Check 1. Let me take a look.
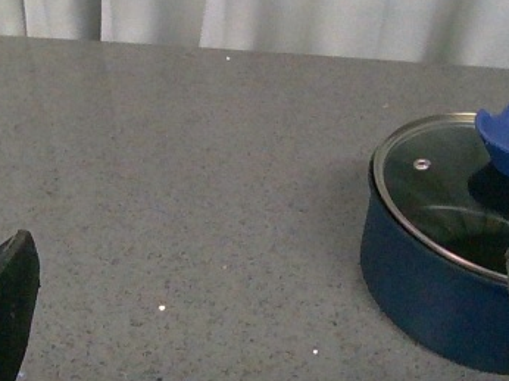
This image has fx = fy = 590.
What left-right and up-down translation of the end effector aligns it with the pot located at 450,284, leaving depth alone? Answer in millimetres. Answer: 124 to the right, then 168 down
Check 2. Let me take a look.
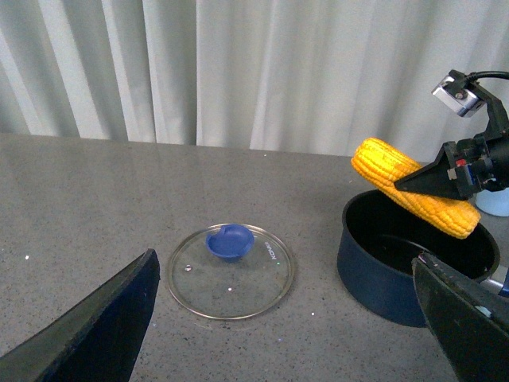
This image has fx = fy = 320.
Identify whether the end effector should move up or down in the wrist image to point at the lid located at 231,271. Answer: down
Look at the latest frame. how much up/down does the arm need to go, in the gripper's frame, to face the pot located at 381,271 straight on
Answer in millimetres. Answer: 163 down
